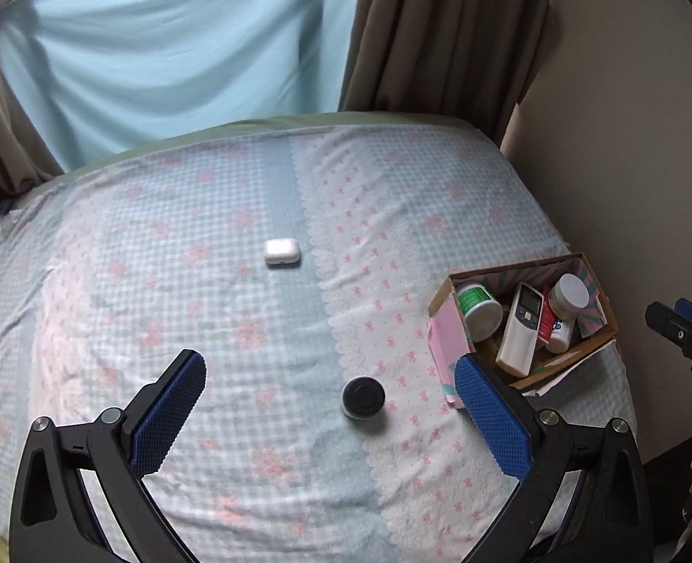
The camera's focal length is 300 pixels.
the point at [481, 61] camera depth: 26.7 inches
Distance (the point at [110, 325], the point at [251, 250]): 11.4 inches
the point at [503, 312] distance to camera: 16.8 inches
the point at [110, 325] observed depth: 15.2 inches
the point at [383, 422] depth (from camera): 14.8 inches
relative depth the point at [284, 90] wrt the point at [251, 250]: 13.7 inches
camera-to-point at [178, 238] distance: 19.0 inches
